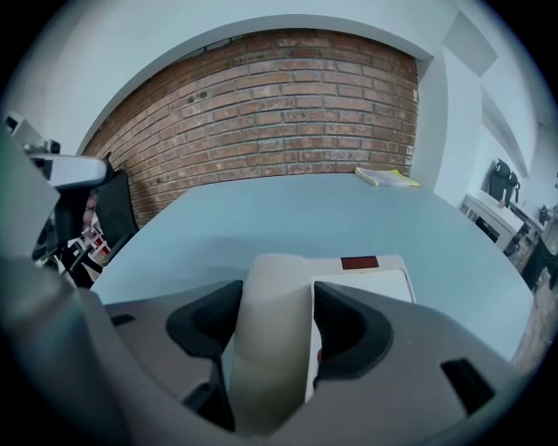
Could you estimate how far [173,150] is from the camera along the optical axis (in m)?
0.557

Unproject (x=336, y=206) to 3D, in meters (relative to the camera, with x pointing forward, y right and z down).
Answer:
(0.348, 0.165, -0.034)

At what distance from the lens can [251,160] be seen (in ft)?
1.955

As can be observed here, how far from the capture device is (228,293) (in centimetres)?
7.4

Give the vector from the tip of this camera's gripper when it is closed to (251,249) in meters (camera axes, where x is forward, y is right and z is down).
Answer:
(0.144, -0.044, 0.006)

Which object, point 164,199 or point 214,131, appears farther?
point 164,199

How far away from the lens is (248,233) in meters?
0.291

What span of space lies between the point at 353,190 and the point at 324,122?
13.06 inches

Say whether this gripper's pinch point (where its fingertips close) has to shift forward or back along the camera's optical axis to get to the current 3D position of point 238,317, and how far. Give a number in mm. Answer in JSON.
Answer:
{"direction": "back", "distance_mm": 28}

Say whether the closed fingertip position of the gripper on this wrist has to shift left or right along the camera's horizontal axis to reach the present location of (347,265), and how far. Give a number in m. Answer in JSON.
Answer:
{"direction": "right", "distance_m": 0.074}

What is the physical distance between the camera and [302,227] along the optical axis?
0.290 meters

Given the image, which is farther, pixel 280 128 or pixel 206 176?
pixel 206 176

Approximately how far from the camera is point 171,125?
0.484m

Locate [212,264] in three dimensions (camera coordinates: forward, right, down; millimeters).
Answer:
(226, -123, 85)

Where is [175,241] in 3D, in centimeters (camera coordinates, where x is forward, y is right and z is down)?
(28.8, -26.3, 5.9)

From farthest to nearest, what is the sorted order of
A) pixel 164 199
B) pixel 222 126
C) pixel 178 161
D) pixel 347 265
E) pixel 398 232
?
1. pixel 164 199
2. pixel 178 161
3. pixel 222 126
4. pixel 398 232
5. pixel 347 265

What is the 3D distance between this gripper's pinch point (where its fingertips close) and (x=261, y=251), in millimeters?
140

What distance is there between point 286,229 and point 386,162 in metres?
0.687

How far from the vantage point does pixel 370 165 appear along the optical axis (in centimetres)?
56.5

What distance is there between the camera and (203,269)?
0.216 metres

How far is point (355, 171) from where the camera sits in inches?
23.14

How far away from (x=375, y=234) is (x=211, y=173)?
2.412 ft

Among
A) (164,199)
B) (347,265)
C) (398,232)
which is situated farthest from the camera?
(164,199)

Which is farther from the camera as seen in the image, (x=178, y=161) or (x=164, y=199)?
(x=164, y=199)

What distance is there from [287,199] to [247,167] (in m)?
0.330

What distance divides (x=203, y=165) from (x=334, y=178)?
2.134ft

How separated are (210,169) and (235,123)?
266 millimetres
